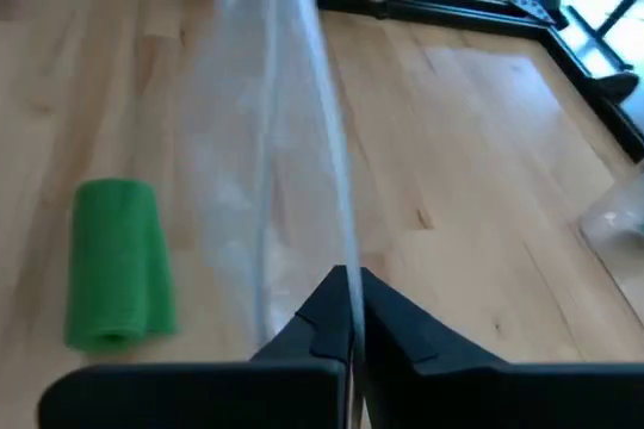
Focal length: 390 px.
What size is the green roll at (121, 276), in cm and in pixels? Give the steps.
Actual span ≈ 10.7 cm
Edges: (121, 179), (121, 350)
Span in pixels = 350 - 179 = 171 px
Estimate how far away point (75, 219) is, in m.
0.238
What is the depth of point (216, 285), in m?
0.265
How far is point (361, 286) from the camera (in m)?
0.091
